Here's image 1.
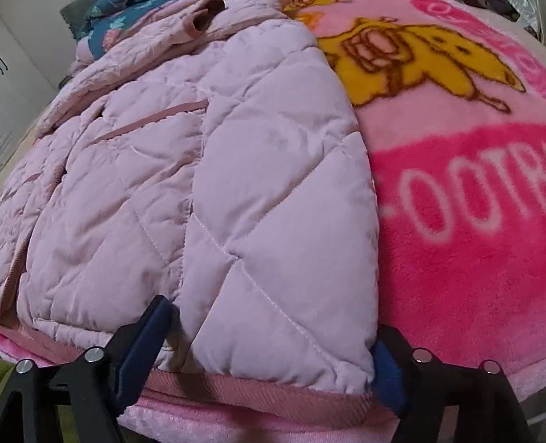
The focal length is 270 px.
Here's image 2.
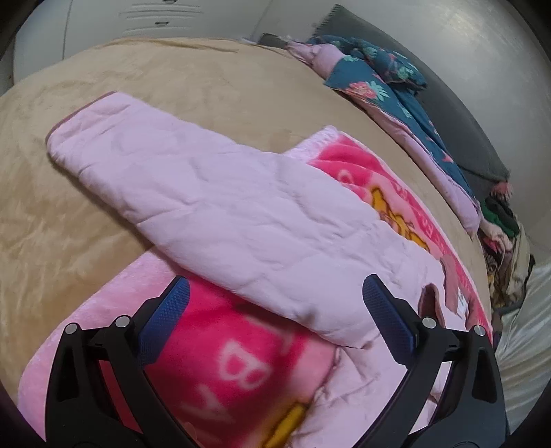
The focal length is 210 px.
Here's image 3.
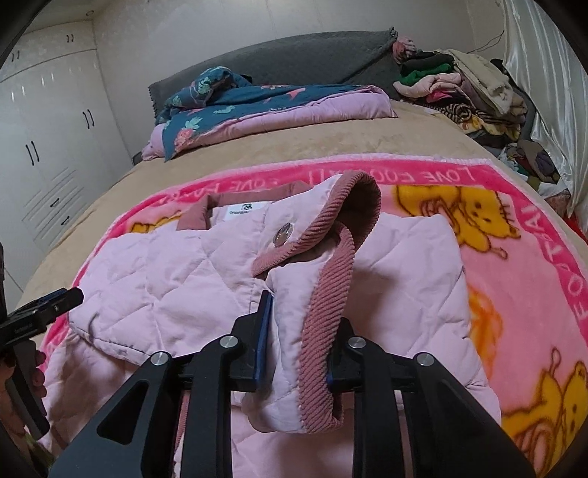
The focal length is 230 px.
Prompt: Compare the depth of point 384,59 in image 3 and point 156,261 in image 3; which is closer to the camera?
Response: point 156,261 in image 3

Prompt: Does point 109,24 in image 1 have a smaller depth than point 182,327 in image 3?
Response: nope

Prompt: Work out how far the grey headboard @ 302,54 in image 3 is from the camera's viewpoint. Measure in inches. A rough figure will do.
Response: 50 inches

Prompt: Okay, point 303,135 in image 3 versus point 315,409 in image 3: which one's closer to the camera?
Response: point 315,409 in image 3

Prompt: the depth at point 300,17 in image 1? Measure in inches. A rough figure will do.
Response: 13 inches

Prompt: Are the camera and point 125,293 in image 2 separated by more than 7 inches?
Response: nope

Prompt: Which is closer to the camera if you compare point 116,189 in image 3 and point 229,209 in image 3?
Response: point 229,209 in image 3

